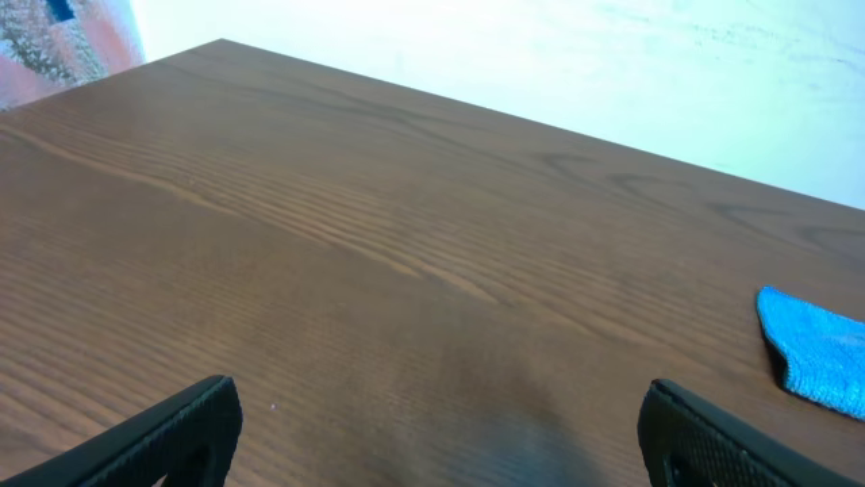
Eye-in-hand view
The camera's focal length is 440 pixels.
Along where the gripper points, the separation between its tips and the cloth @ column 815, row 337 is twenty centimetres.
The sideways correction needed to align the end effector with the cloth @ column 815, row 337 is twenty-nine centimetres to the right.
